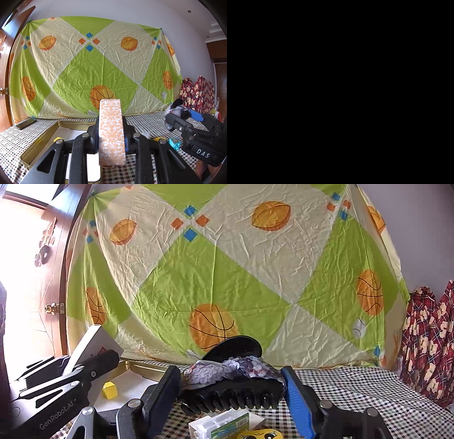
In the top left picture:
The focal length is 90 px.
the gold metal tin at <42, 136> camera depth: 19.8 centimetres
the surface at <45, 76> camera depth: 40.5 centimetres
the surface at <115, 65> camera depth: 49.8 centimetres
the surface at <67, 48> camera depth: 41.3 centimetres
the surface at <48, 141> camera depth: 22.4 centimetres
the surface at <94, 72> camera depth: 47.1 centimetres
